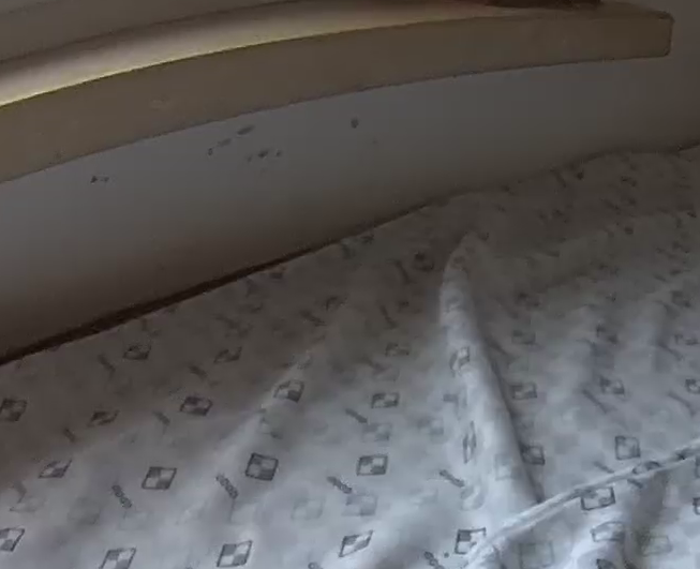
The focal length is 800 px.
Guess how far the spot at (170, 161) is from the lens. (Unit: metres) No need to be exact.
Somewhere near 0.34 m.
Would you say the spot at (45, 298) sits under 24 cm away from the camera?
no
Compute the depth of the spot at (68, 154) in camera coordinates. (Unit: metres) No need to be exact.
Close to 0.28 m.
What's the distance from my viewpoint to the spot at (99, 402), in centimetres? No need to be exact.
I'd say 27 cm.
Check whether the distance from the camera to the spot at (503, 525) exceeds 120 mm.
yes
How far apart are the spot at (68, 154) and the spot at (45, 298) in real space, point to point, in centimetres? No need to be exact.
That's roughly 8 cm.
